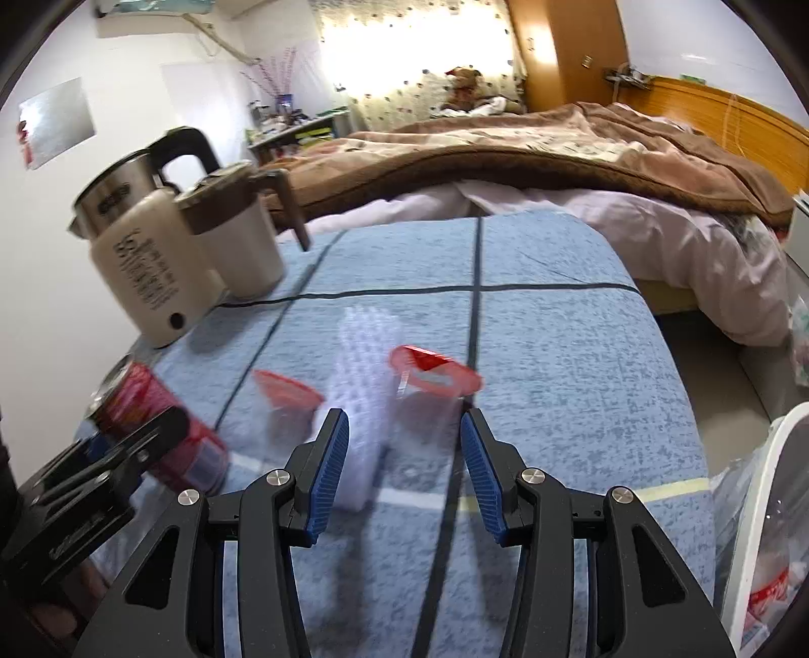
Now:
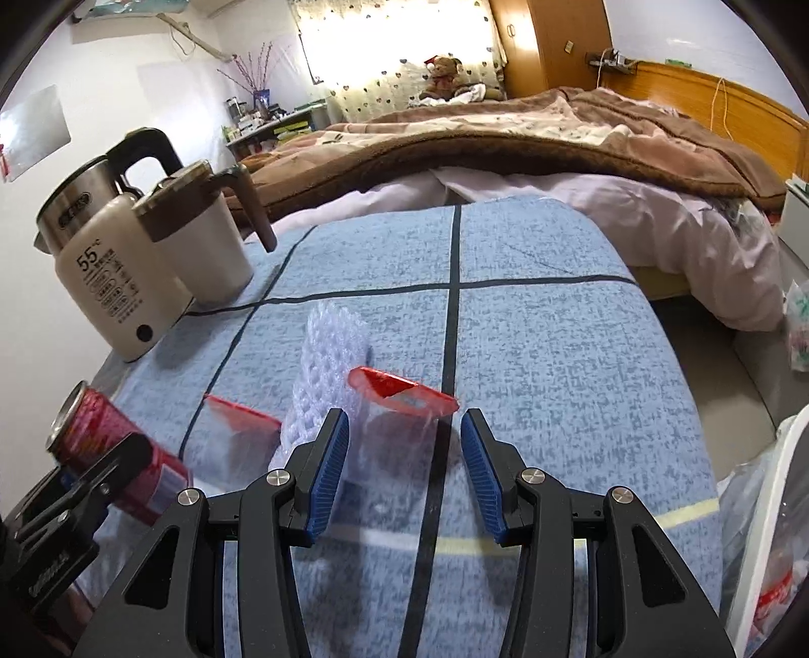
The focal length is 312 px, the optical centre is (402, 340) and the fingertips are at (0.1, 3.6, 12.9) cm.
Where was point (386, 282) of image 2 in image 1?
[415, 283]
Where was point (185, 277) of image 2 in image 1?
[223, 270]
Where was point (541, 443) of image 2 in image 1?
[550, 420]
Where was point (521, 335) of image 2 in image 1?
[534, 332]
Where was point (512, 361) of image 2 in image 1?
[526, 353]
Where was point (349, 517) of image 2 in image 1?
[382, 480]
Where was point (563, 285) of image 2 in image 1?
[572, 290]
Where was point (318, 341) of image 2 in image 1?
[352, 333]
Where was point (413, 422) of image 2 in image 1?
[439, 401]
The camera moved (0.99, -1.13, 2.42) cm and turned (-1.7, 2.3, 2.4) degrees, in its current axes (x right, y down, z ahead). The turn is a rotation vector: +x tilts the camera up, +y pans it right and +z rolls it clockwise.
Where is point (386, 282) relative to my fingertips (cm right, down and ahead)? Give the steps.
Match in image 1: (415, 283)
Lens distortion: small
Corrected for the turn = (415, 283) rotated by (1.7, -2.3, -2.4) degrees = (400, 273)
Shift in x = 400 − 386 = 14 px
Pixels from centre = 400 − 402 = -2 px
Depth = (focal length × move right − pixels from centre × move ahead) ÷ shift = (312 × 0.99 − (-2) × 2.42) ÷ 14 = (308.88 − (-4.84)) ÷ 14 = 313.72 ÷ 14 = 22.4 cm
Right of the camera = (x − centre x) × depth ÷ focal length = (386 − 402) × 22.4 ÷ 312 = -1.1 cm
Down from the camera = (y − centre y) × depth ÷ focal length = (282 − 340) × 22.4 ÷ 312 = -4.2 cm
Offset = (right, down, depth) − fingertips = (-1.1, -4.2, 22.4) − (0.1, 3.6, 12.9) = (-1.2, -7.8, 9.5) cm
Between the fingers? no
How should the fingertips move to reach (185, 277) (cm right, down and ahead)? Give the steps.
Match in image 1: (223, 270)
Lens distortion: too large to triangulate
Depth ≈ 24.4 cm
Right of the camera ≈ -21.0 cm
Down from the camera ≈ -6.1 cm
Offset = (right, down, depth) − fingertips = (-21.0, -6.1, 24.4) − (0.1, 3.6, 12.9) = (-21.1, -9.7, 11.5) cm
Between the fingers? no
